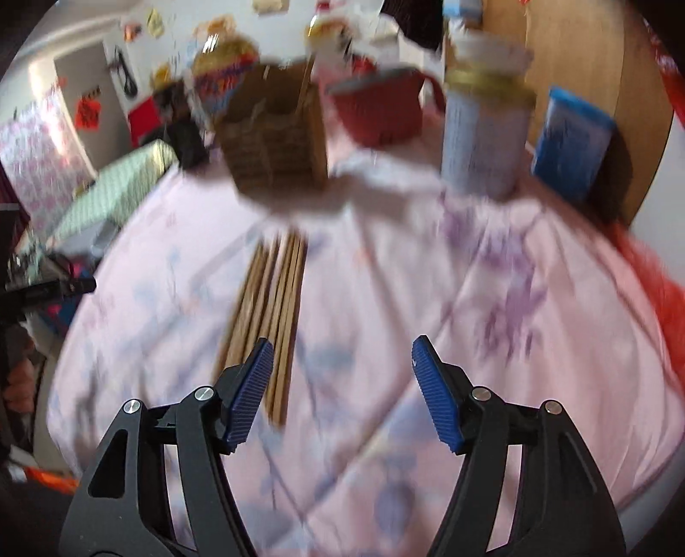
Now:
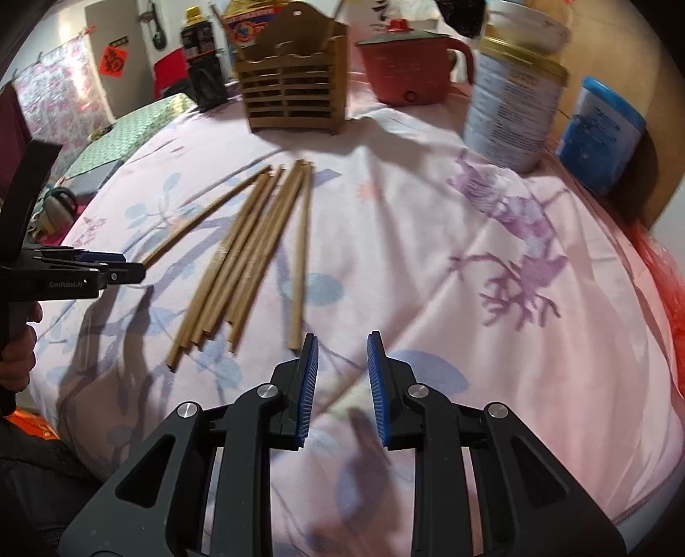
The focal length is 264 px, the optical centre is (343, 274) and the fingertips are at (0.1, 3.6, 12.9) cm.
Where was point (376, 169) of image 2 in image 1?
[365, 231]
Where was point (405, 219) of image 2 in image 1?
[398, 278]
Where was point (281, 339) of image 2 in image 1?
[308, 408]
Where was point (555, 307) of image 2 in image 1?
[539, 337]
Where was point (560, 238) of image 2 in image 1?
[540, 266]
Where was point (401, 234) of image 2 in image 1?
[397, 295]
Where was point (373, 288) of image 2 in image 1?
[379, 353]
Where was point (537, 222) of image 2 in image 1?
[517, 257]
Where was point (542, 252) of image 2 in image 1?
[524, 285]
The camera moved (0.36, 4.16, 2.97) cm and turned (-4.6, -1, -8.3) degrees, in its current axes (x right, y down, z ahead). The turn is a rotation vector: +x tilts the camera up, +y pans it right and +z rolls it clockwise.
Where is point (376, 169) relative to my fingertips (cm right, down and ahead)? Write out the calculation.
In image 1: (365, 231)
Lens distortion: too large to triangulate
Estimated depth ≈ 26.6 cm
Right of the camera ≈ 3.6 cm
Down from the camera ≈ -11.3 cm
From the fingertips = (right, down, depth) - fingertips = (3.6, -11.3, 26.6) - (0.1, 3.6, 12.9) = (3.5, -14.9, 13.7) cm
Between the fingers? no
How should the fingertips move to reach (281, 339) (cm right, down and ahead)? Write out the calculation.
In image 1: (308, 408)
Lens distortion: too large to triangulate
Estimated depth ≈ 16.7 cm
Right of the camera ≈ -4.1 cm
Down from the camera ≈ 4.3 cm
From the fingertips = (right, down, depth) - fingertips = (-4.1, 4.3, 16.7) - (0.1, 3.6, 12.9) = (-4.2, 0.7, 3.8) cm
Between the fingers? no
